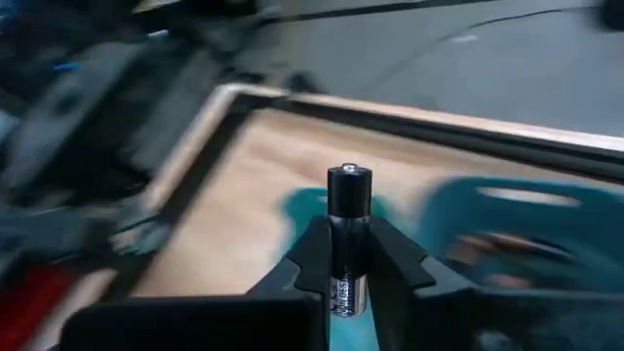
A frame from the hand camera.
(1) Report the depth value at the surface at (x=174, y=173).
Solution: approx. 0.653m
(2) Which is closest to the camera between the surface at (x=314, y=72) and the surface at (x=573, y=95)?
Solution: the surface at (x=573, y=95)
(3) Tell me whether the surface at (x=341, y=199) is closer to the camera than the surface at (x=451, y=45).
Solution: yep
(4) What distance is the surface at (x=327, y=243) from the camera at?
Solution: approx. 0.083m
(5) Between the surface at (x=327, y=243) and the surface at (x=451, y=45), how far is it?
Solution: approx. 1.756m
